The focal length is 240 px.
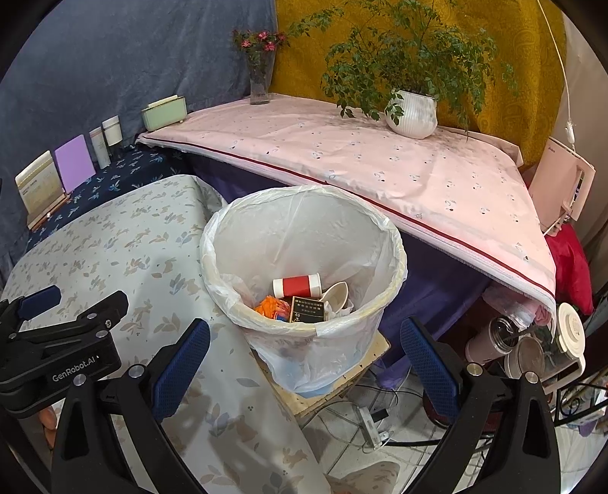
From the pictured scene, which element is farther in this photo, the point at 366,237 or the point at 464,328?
the point at 464,328

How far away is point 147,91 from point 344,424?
1586mm

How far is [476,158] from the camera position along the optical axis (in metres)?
0.515

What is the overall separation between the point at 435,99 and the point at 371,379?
989mm

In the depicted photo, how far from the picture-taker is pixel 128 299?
223mm

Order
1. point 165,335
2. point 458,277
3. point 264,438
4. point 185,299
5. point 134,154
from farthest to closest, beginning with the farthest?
point 134,154 → point 458,277 → point 185,299 → point 165,335 → point 264,438

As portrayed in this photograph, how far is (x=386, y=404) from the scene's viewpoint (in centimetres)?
72.1

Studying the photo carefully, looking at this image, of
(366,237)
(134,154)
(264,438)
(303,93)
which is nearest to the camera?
(264,438)

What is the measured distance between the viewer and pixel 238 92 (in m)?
1.061

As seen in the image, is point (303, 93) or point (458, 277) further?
point (303, 93)

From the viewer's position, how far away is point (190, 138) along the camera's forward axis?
0.552 metres

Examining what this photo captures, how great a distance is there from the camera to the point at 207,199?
0.532 m

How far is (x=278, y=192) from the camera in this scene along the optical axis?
364mm

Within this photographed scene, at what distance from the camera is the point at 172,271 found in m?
0.254

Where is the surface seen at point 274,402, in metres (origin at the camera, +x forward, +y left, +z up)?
(0.172, 0.026, -0.134)

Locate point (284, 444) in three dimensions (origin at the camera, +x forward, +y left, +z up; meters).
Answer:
(0.135, 0.015, -0.151)

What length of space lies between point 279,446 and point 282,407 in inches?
1.96

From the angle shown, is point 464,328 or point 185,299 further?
point 464,328

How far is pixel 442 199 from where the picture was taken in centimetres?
31.9

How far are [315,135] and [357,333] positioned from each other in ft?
1.565

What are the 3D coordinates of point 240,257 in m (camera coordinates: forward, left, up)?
(0.360, 0.099, -0.016)

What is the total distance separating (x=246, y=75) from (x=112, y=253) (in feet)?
3.863

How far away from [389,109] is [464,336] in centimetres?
62.5
